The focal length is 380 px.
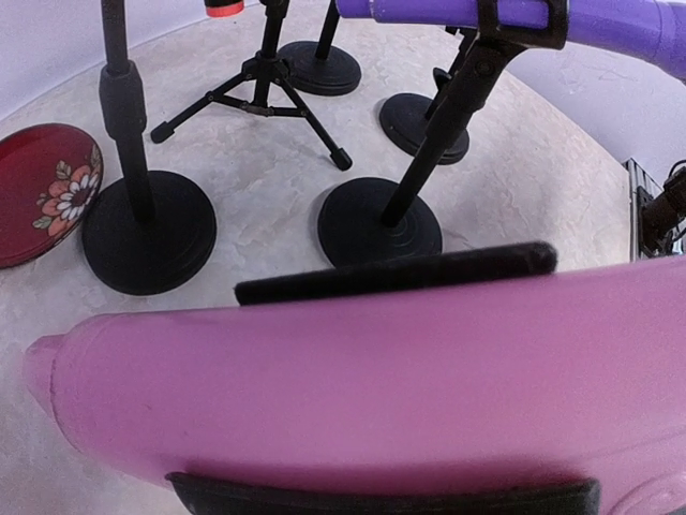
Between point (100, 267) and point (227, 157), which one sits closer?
point (100, 267)

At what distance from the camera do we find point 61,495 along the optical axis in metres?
0.160

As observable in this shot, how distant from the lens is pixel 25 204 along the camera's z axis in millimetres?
241

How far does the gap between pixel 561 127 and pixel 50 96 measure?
30.63 inches

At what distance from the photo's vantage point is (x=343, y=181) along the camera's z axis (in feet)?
1.161

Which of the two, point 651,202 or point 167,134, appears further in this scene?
point 651,202

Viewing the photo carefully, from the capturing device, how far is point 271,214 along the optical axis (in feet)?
1.027

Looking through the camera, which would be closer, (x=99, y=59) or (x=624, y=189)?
(x=99, y=59)

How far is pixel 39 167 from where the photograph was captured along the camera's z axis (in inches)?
10.23

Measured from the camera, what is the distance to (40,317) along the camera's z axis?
0.212 metres

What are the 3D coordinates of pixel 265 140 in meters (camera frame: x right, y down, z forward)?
(-0.077, -0.116, 0.355)

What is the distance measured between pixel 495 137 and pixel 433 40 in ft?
0.892

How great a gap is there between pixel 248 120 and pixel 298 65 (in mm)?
107

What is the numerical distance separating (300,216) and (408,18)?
0.623ft

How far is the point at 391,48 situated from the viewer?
1.764 ft

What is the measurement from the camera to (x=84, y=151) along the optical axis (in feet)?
0.908

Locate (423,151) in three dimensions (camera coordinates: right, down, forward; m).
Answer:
(0.053, -0.071, 0.243)
